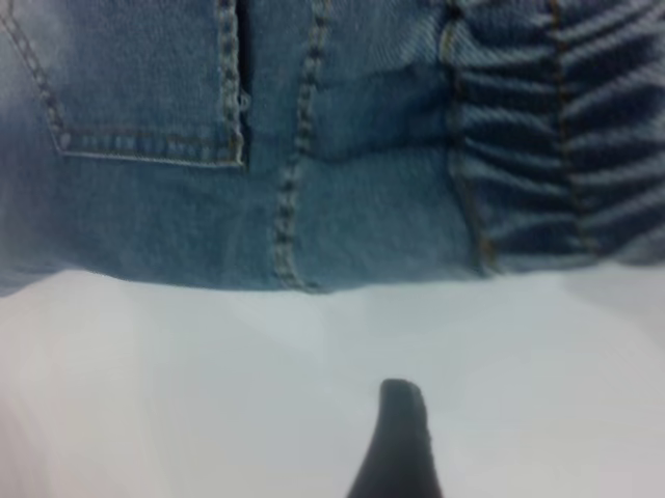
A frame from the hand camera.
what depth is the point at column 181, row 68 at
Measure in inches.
8.9
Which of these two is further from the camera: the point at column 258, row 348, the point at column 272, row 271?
point at column 258, row 348
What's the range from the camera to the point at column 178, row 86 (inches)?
9.1
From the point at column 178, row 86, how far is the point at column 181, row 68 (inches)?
0.3
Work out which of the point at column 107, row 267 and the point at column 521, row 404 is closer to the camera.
point at column 521, row 404
